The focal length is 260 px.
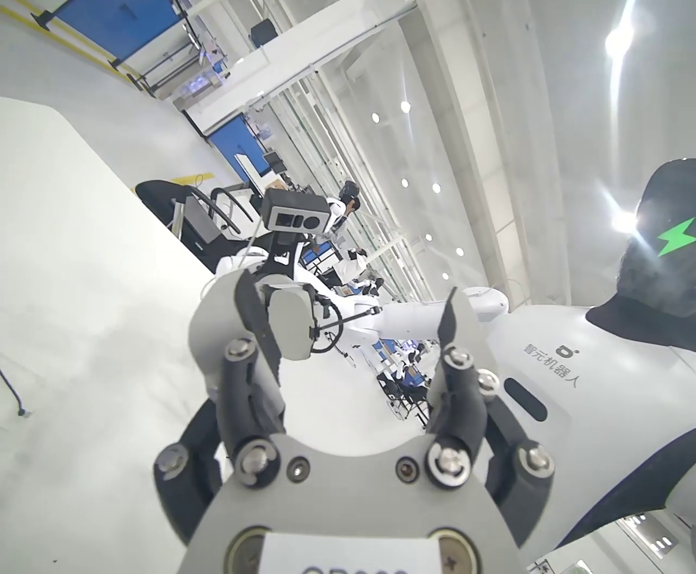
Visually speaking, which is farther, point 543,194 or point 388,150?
point 388,150

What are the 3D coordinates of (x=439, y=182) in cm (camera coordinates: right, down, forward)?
(162.6, -196.5, 482.8)

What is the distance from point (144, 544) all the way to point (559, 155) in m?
4.157

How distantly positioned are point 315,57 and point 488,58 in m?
2.261

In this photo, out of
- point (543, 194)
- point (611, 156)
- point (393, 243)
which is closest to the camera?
point (611, 156)

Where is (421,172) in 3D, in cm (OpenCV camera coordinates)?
(132.5, -220.5, 495.5)

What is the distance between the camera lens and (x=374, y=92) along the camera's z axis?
4.536 metres

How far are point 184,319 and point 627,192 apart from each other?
3.708 metres

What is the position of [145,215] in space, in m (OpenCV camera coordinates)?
(-0.497, -0.172, 0.601)

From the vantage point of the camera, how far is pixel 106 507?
0.199 metres

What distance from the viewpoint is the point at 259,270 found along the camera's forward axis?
31.1 centimetres

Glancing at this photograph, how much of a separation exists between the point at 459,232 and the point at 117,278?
560.8 centimetres

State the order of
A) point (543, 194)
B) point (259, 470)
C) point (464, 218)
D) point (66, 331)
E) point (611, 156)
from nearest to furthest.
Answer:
point (259, 470), point (66, 331), point (611, 156), point (543, 194), point (464, 218)

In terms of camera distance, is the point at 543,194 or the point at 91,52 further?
the point at 543,194

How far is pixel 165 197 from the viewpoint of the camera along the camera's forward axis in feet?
3.638

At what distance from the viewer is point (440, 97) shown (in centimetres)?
378.6

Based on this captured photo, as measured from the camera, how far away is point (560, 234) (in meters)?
3.477

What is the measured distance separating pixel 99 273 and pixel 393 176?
19.081 feet

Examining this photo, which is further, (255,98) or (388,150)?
(388,150)

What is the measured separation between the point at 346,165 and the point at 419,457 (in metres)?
6.169

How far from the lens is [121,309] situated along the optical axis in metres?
0.364

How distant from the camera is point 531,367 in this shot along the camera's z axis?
1.108ft

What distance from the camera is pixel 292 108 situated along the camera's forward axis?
16.549ft
